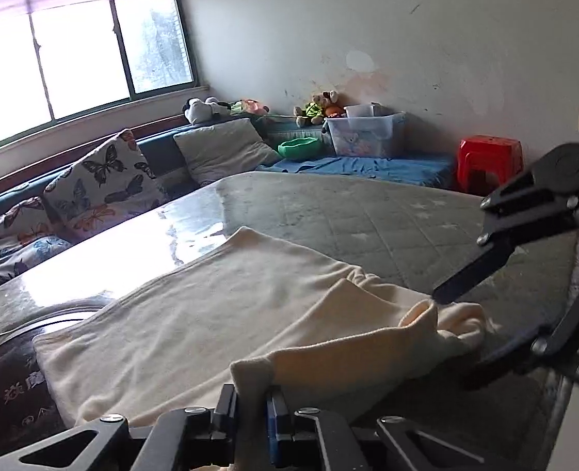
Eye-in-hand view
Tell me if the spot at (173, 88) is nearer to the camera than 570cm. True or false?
true

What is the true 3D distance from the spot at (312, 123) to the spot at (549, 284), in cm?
236.9

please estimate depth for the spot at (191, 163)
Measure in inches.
92.3

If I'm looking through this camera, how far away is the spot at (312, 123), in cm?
252.7

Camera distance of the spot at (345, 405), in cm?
16.8

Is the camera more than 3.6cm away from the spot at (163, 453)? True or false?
true

